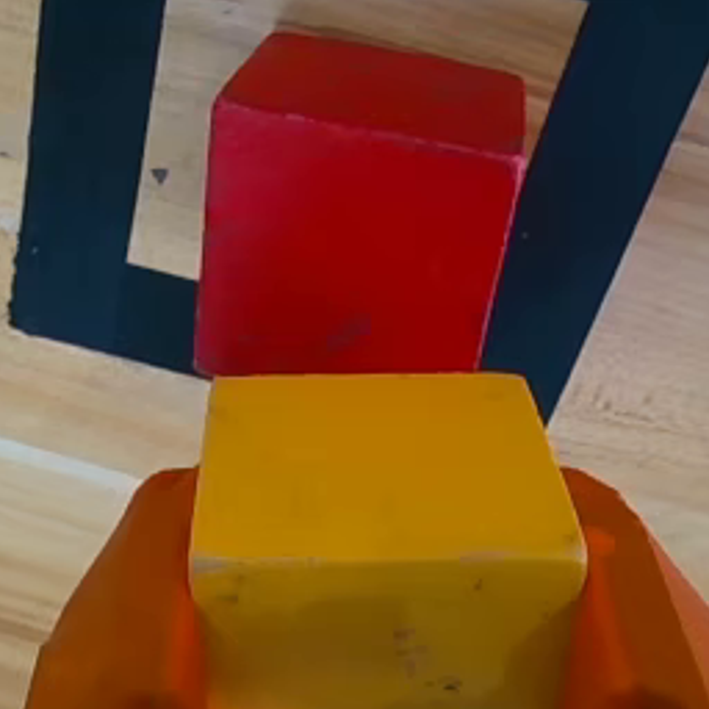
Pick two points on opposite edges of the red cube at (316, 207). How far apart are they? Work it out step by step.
Physical size ≈ 4.0 cm
Endpoints: (207, 200), (513, 222)
Size in the image = sqrt((513 - 207)^2 + (222 - 200)^2) = 307 px
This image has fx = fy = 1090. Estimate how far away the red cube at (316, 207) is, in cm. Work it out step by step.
Depth = focal length * physical size / size in the image = 1090 * 4.0 / 307 = 14.2 cm
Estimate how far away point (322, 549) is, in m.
0.11
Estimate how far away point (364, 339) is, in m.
0.15
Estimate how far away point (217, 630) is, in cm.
11.9
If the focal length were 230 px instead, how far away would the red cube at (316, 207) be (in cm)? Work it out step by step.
Depth = focal length * physical size / size in the image = 230 * 4.0 / 307 = 3.0 cm
